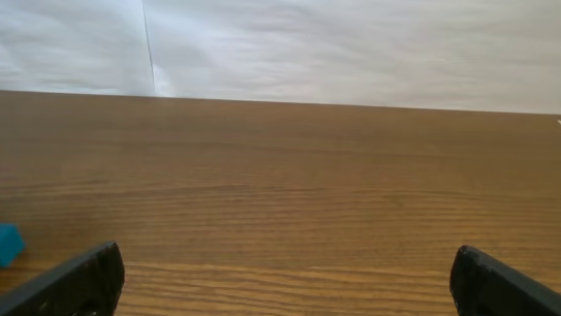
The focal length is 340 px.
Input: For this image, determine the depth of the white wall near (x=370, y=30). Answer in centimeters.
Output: Roughly 57.0 centimeters
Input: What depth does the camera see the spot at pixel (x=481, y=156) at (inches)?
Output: Roughly 19.9 inches
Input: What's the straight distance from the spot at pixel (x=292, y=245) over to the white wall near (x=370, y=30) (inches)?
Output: Roughly 16.0 inches
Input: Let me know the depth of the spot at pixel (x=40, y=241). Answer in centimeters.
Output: Roughly 32.9 centimeters
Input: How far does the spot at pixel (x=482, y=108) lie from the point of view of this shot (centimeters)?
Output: Roughly 64.9 centimeters
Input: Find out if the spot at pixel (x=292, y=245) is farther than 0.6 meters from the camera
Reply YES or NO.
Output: NO
